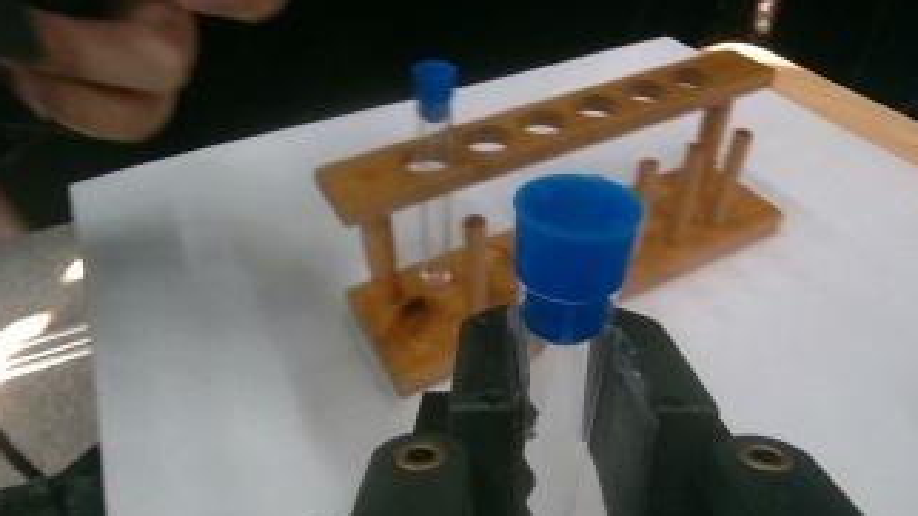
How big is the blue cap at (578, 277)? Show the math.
Real size ≈ 1.9 cm
Edges: (578, 175), (578, 343)
Size in the image = 343 - 175 = 168 px
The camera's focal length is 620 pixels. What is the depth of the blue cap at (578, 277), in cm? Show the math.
Depth = focal length · real size / size in the image = 620 · 1.9 / 168 = 7.0 cm
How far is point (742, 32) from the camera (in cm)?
143.2
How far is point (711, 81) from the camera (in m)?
0.31
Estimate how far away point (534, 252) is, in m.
0.07
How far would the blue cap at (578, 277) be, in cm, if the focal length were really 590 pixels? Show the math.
Depth = focal length · real size / size in the image = 590 · 1.9 / 168 = 6.7 cm
